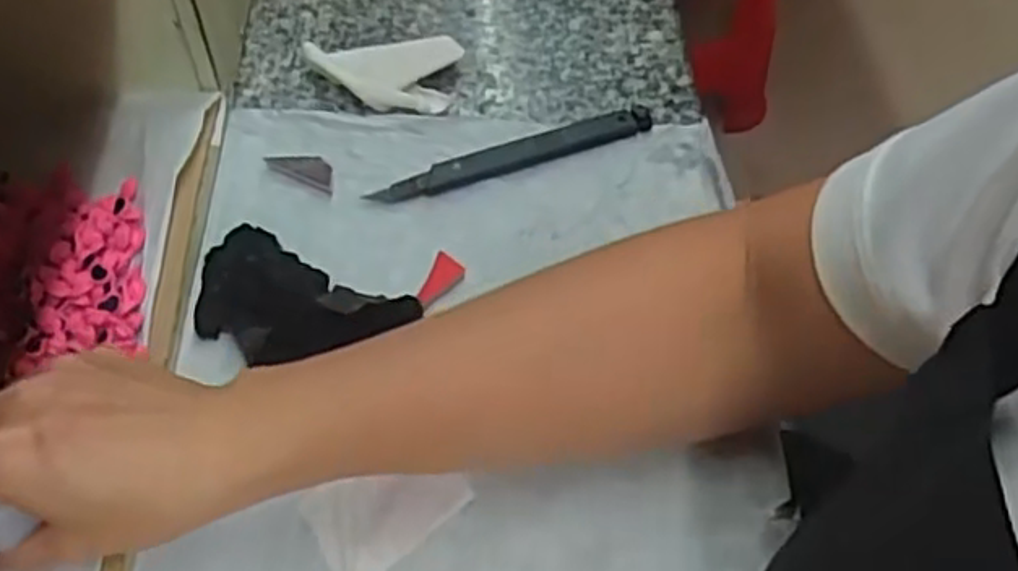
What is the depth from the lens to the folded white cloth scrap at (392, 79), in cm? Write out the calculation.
Edges: (302, 55), (463, 55)
Real span parallel to the image plane ≈ 8.6 cm
Apparent span = 463 - 302 = 161 px
Focal length ≈ 980 px
Depth = focal length × real span / apparent span = 980 × 8.6 / 161 = 52.3 cm
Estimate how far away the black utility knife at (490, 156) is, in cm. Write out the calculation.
Edges: (367, 200), (650, 114)
Real span parallel to the image plane ≈ 14.8 cm
Apparent span = √((650 - 367)² + (200 - 114)²) = 296 px
Depth = focal length × real span / apparent span = 980 × 14.8 / 296 = 49.0 cm
